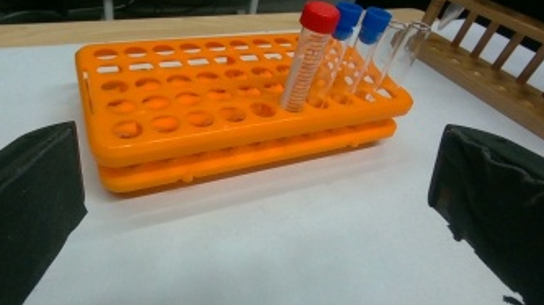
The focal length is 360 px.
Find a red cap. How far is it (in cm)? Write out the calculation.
Location: (319, 18)
Edges: (302, 11), (336, 22)
Size in pixels = sqrt((336 - 302)^2 + (22 - 11)^2) = 36 px
Physical size ≈ 2.0 cm
Depth = focal length * physical size / size in pixels = 360 * 2.0 / 36 = 20.0 cm
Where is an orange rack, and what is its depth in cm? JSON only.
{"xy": [187, 121], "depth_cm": 22.3}
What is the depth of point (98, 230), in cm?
20.8
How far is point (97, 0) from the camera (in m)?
1.970
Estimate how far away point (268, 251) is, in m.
0.213
